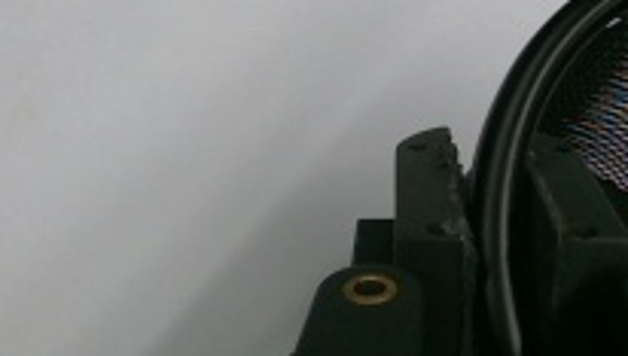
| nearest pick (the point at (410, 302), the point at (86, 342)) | the point at (410, 302) |
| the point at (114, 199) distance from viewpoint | 22.5 cm |
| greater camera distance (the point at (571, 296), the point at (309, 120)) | the point at (309, 120) |
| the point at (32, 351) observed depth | 20.9 cm |
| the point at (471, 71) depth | 23.9 cm |
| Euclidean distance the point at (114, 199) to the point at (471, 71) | 13.0 cm |
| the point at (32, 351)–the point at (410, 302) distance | 16.9 cm |
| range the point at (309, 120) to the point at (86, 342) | 9.6 cm |
